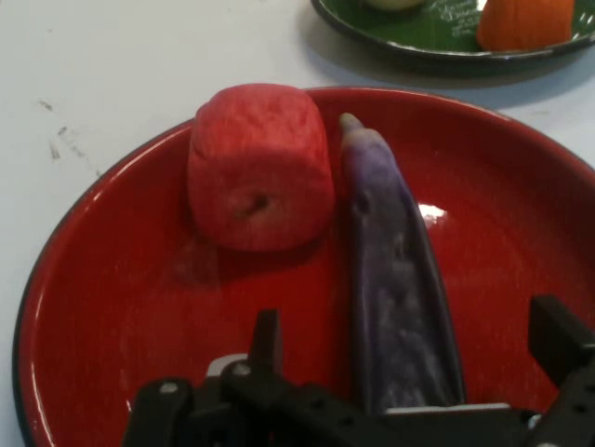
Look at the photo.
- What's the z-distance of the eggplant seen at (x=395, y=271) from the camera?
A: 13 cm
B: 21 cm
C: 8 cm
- B
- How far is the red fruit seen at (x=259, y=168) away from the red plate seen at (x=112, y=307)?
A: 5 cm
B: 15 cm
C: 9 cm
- C
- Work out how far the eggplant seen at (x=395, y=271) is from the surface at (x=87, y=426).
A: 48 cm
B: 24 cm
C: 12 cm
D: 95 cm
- C
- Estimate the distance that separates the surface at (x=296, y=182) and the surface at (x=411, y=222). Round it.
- 5 cm
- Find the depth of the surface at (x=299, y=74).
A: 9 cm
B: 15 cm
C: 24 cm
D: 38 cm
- D
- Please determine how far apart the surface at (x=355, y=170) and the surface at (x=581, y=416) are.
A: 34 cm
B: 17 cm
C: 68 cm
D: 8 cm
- B
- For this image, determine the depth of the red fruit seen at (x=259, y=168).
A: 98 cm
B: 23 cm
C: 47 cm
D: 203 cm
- B
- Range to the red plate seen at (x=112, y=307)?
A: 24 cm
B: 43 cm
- A
